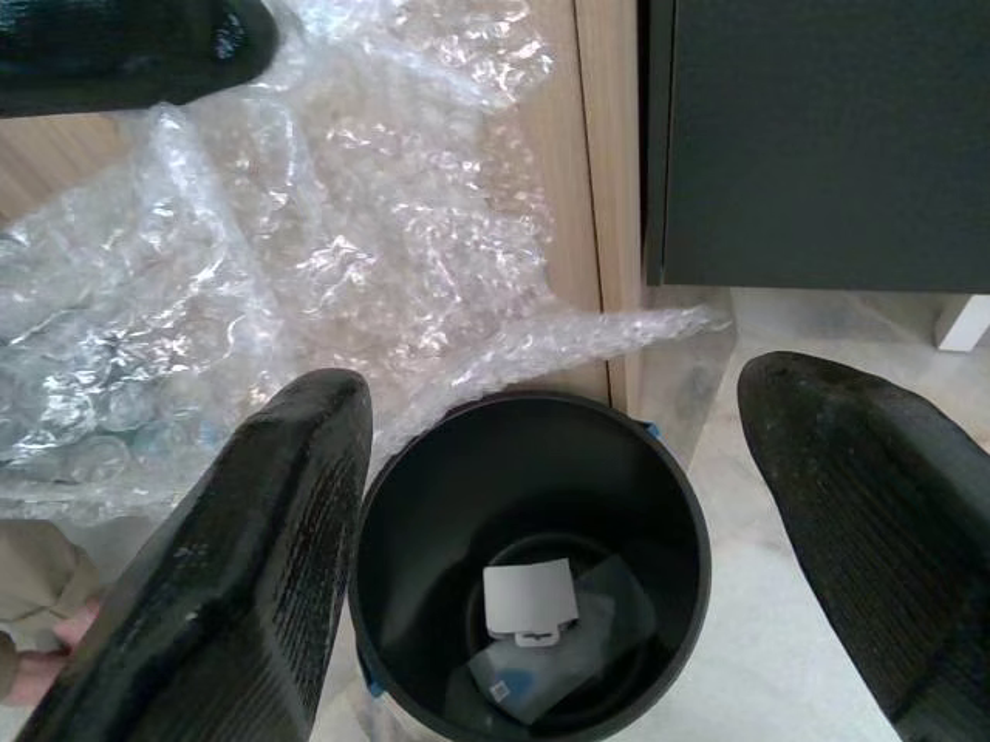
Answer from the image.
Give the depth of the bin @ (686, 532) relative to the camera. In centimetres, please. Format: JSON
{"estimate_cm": 48.6}
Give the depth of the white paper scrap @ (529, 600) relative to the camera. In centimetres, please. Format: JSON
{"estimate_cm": 69.3}
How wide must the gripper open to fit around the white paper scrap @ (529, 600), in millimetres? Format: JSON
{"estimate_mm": 102}
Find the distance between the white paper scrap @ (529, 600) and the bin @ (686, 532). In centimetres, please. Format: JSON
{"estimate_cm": 26.9}
